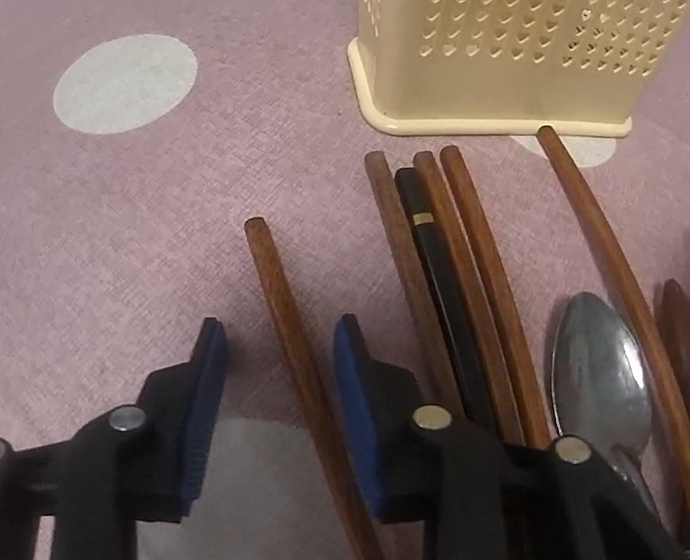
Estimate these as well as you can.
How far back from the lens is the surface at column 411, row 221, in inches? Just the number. 5.9
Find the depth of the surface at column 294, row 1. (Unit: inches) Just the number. 8.5
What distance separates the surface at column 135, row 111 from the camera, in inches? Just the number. 6.7
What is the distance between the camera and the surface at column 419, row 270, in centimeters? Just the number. 14.2
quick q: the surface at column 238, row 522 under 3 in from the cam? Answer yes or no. no
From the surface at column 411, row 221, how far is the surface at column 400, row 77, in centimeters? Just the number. 5.1
